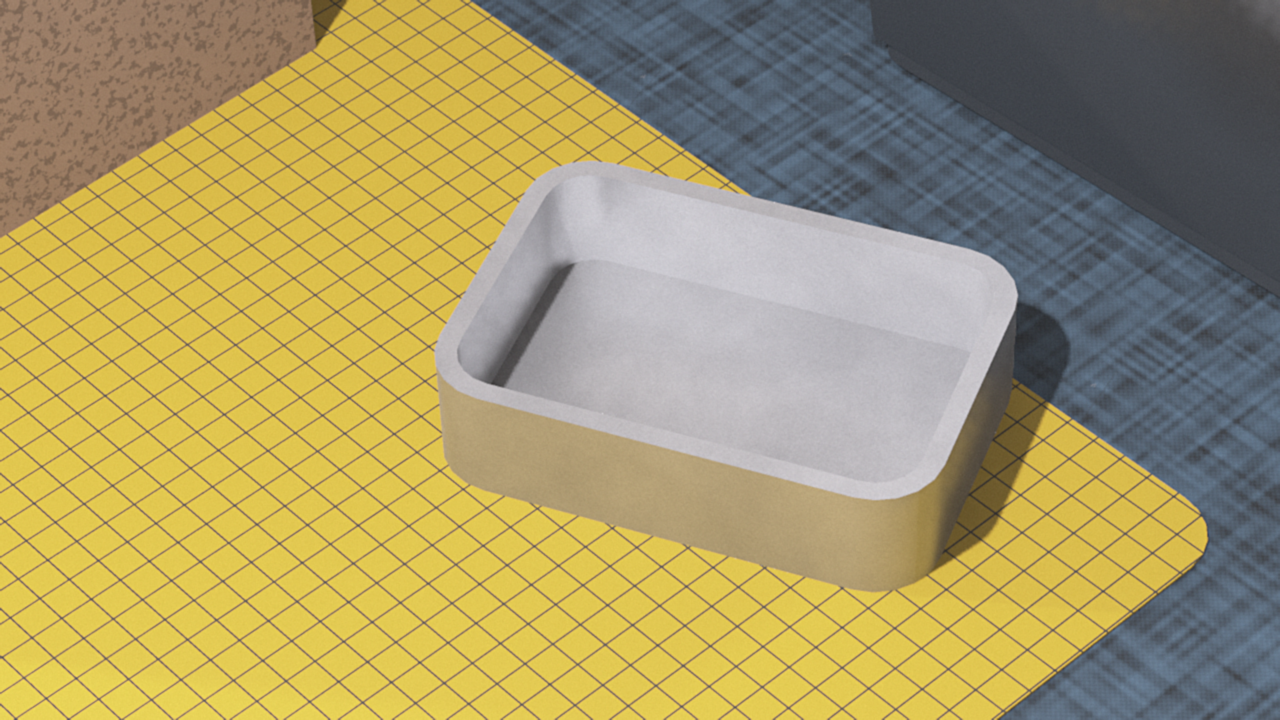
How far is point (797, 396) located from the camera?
0.988m

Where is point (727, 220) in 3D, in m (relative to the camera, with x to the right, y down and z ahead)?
(0.023, -0.037, 0.999)

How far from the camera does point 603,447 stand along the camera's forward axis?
94.2cm

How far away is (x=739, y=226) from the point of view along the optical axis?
39.31 inches

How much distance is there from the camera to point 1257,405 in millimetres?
987

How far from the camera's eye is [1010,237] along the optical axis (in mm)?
1035

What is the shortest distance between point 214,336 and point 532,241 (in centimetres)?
9.1

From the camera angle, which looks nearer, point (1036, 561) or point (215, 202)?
point (1036, 561)

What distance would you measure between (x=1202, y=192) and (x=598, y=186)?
16.2 cm

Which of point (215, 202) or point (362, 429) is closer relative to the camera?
point (362, 429)

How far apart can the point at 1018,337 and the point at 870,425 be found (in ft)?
0.179

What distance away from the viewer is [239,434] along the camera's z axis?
98.8 centimetres

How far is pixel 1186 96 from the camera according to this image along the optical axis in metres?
0.983

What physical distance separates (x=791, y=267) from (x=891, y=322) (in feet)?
0.100

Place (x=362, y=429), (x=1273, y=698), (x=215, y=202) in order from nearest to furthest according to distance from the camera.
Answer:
(x=1273, y=698) → (x=362, y=429) → (x=215, y=202)

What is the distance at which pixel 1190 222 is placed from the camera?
1.021 m

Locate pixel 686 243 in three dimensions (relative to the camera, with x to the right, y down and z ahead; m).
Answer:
(0.013, -0.031, 1.010)
